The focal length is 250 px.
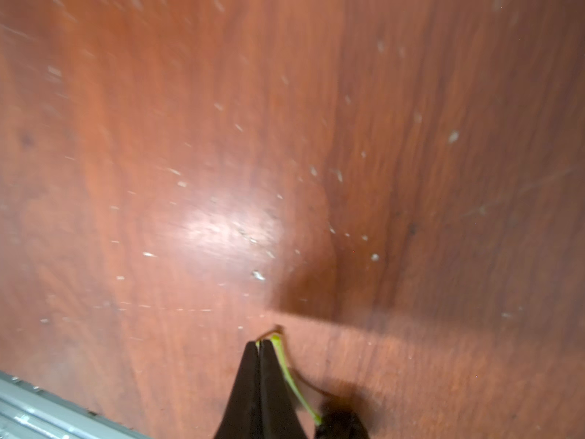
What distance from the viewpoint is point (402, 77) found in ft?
0.240

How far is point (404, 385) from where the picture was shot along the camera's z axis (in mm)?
113

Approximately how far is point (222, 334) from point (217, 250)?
1.81 inches

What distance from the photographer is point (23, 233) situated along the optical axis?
12.7 cm

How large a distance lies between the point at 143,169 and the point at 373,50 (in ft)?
0.307

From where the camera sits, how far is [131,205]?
105mm

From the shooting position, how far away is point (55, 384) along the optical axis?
7.33 inches

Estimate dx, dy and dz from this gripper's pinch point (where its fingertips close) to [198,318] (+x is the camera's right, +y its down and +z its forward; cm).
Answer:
(-3.5, -0.1, 2.9)

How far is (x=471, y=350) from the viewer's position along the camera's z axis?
0.333 feet

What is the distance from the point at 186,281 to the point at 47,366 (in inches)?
7.16

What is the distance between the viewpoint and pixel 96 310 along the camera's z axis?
0.455ft

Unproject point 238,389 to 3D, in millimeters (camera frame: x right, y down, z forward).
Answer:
(-15, 44, 68)

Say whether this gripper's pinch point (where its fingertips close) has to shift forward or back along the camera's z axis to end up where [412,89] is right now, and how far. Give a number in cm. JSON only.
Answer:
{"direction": "back", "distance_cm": 2.0}

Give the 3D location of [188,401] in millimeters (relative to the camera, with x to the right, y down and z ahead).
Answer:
(-67, 109, 152)

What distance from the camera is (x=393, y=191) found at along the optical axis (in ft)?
0.279

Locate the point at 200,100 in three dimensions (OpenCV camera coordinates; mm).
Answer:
(-33, -40, 84)

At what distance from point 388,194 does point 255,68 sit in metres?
0.058

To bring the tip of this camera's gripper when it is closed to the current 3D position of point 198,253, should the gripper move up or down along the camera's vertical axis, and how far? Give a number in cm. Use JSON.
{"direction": "up", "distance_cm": 3.4}

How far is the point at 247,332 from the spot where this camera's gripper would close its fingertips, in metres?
0.027

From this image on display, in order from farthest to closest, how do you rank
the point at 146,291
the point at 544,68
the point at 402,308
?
the point at 146,291 → the point at 402,308 → the point at 544,68

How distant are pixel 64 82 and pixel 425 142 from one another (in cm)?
13.8

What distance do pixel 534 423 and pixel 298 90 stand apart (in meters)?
0.144

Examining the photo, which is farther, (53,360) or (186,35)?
(53,360)

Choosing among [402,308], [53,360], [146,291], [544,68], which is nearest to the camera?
[544,68]

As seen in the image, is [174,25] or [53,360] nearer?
[174,25]

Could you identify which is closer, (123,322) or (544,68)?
(544,68)

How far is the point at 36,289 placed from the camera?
14.4cm
